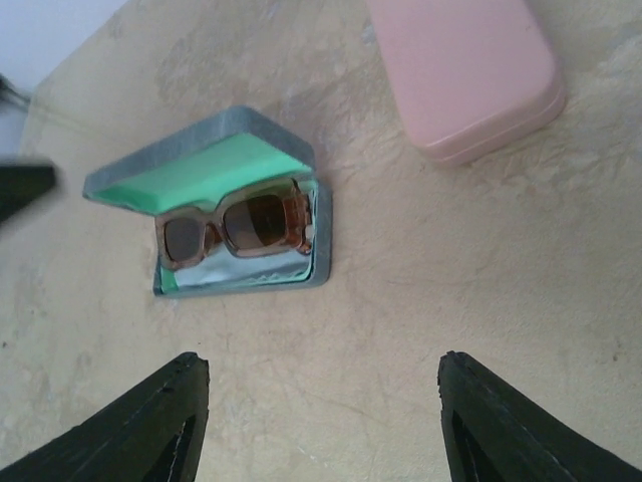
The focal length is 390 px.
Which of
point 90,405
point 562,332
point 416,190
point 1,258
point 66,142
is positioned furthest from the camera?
point 1,258

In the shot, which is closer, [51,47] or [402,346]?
[402,346]

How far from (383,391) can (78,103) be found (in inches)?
23.71

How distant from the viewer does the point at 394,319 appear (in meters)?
0.20

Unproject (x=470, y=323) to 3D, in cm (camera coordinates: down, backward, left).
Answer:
(3.9, -18.1, -6.9)

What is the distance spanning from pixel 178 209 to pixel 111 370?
173 millimetres

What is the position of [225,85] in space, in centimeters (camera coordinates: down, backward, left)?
(-13.7, -35.1, 8.6)

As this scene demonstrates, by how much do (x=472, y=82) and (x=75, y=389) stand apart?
430mm

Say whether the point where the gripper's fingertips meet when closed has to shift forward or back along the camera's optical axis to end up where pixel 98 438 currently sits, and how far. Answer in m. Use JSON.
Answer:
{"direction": "back", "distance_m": 0.037}

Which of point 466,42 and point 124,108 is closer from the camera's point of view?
point 466,42

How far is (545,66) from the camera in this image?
6.25 inches

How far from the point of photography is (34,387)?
0.43 meters

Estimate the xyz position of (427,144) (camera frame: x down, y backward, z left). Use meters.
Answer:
(-0.045, -0.185, -0.050)

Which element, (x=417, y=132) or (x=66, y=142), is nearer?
(x=417, y=132)

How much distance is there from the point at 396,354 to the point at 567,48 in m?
0.17

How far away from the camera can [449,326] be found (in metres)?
0.19

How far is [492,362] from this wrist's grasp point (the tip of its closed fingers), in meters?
0.11

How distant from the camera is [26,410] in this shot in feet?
1.42

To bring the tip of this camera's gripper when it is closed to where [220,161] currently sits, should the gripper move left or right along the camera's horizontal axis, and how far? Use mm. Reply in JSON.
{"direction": "left", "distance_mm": 57}

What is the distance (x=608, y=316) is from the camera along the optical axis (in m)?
0.15

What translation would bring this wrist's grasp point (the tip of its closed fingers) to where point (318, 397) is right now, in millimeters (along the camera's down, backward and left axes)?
(55, -124, 2)

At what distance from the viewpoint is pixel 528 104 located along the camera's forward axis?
16.4 cm

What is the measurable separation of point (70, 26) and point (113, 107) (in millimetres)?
229

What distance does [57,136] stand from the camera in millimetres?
590

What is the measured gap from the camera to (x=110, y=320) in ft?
1.22

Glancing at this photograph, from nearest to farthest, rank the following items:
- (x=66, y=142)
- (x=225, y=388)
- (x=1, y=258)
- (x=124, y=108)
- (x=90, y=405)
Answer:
(x=225, y=388)
(x=90, y=405)
(x=124, y=108)
(x=66, y=142)
(x=1, y=258)

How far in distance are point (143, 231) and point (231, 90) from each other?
155 millimetres
